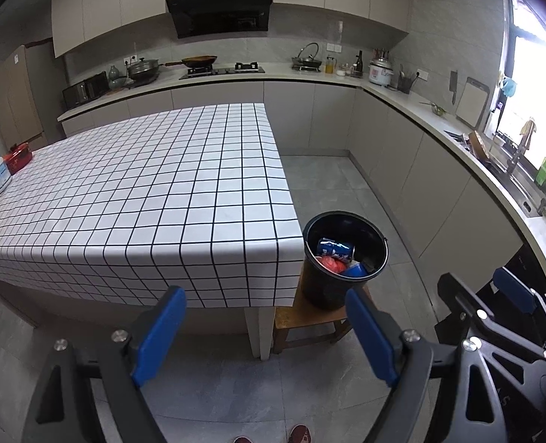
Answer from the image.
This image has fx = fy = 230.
Q: Depth reading at the worktop at <138, 181> (cm)? Answer in JSON.
A: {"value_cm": 41.5}
